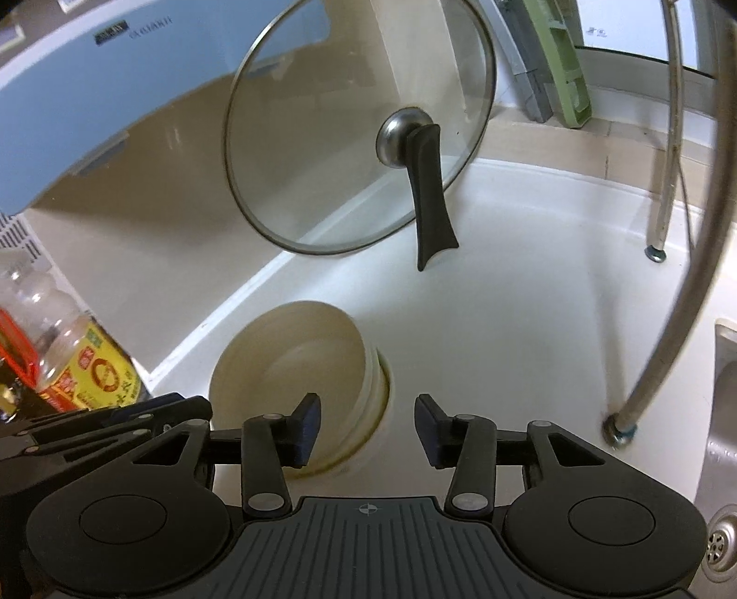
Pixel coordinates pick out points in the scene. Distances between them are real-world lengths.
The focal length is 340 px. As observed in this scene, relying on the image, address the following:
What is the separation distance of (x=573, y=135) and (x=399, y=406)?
37.2 centimetres

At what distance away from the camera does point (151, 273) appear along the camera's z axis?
0.915 ft

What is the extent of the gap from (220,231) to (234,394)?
17.8 centimetres

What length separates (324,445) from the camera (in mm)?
176

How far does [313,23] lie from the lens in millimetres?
237

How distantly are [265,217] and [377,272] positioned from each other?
0.15m

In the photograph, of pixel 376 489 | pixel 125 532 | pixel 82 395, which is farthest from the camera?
pixel 82 395

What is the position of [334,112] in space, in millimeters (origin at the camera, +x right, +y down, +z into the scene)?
(-41, -226, 375)

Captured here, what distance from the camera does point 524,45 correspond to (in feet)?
1.01

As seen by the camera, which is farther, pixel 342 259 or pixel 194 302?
pixel 342 259

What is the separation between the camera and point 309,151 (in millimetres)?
370

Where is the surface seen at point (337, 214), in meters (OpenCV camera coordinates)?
(-0.039, -0.106, 0.425)

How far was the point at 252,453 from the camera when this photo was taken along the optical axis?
0.239ft

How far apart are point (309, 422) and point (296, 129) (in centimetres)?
33.6

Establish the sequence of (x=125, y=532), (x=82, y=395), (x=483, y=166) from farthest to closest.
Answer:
(x=483, y=166) → (x=82, y=395) → (x=125, y=532)

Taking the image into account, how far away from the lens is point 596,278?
1.031 ft

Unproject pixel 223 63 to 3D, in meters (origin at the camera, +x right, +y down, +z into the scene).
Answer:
(-0.108, -0.179, 0.200)

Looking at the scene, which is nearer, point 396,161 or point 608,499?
point 608,499

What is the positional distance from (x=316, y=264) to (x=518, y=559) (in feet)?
1.30

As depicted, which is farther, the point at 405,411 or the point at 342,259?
the point at 342,259

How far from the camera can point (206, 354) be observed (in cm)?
33.2

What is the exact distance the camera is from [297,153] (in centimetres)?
35.9

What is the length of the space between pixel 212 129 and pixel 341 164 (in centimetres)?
17.3
